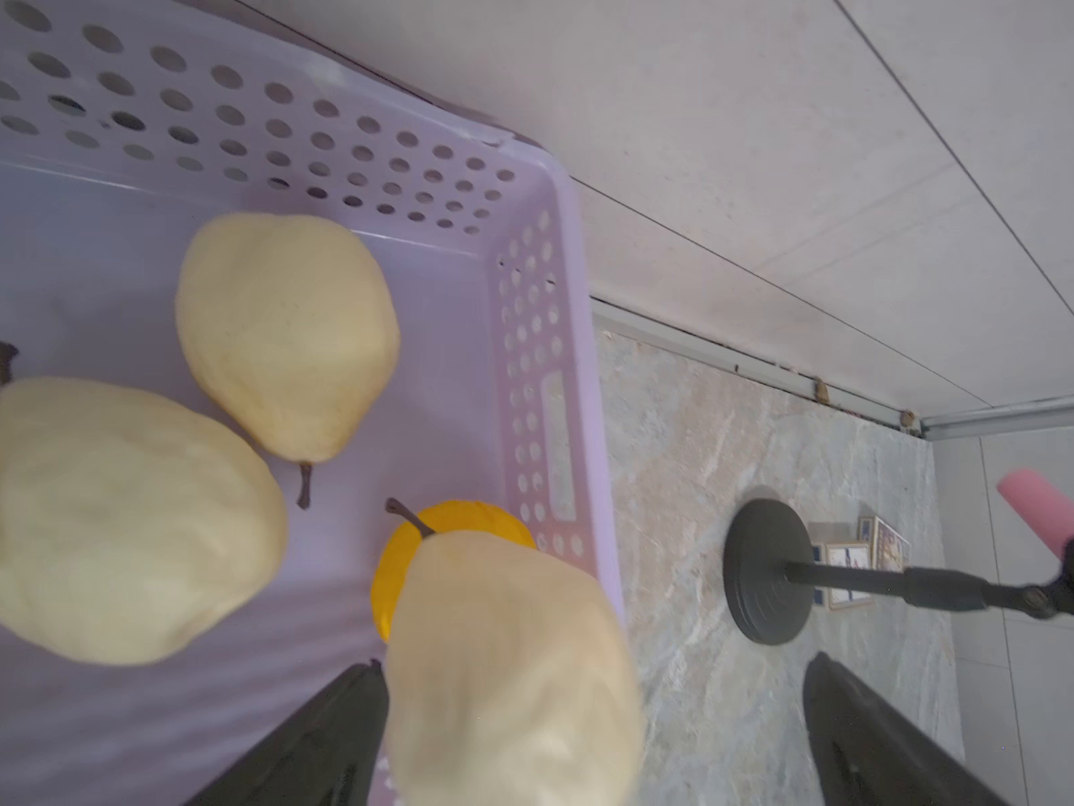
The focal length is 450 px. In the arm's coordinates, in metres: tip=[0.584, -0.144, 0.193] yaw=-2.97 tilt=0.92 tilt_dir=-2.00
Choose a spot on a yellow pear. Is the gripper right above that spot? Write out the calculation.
Yellow pear: pixel (287, 317)
Going straight down, the gripper lands at: (402, 599)
Offset right in the image ≈ -0.063 m
Offset up in the image ≈ 0.097 m
Image right, in the arm's axes = (cos(yaw), sin(yaw)) = (cos(-2.97), sin(-2.97)) = (-0.985, -0.171)
Image up, in the arm's axes = (-sin(yaw), cos(yaw)) = (0.171, -0.985)
Move = offset right × image right + offset up × image up = -0.063 × (-0.985, -0.171) + 0.097 × (0.171, -0.985) = (0.079, -0.085) m
Goal = tip + move = (0.584, -0.144) + (0.079, -0.085) = (0.663, -0.229) m
Distance to move = √(0.079² + (-0.085)²) = 0.116 m
Lined up (within 0.02 m)? 0.116 ≥ 0.02, so no
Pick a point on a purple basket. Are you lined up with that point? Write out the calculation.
Purple basket: pixel (153, 119)
Going straight down, the gripper lands at: (402, 599)
Offset right in the image ≈ -0.114 m
Offset up in the image ≈ 0.168 m
Image right, in the arm's axes = (cos(yaw), sin(yaw)) = (cos(-2.97), sin(-2.97)) = (-0.985, -0.171)
Image up, in the arm's axes = (-sin(yaw), cos(yaw)) = (0.171, -0.985)
Move = offset right × image right + offset up × image up = -0.114 × (-0.985, -0.171) + 0.168 × (0.171, -0.985) = (0.141, -0.146) m
Goal = tip + move = (0.584, -0.144) + (0.141, -0.146) = (0.725, -0.290) m
Distance to move = √(0.141² + (-0.146)²) = 0.203 m
Lined up (within 0.02 m)? 0.203 ≥ 0.02, so no
